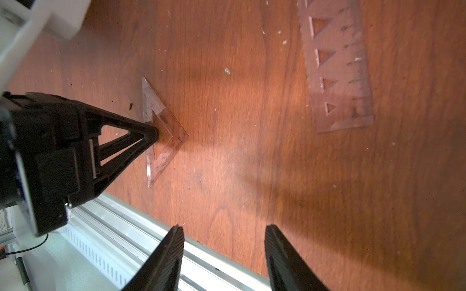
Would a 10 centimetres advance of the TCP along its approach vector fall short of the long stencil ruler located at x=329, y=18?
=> No
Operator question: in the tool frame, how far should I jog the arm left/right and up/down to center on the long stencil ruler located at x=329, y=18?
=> Right by 0.062 metres, up by 0.107 metres
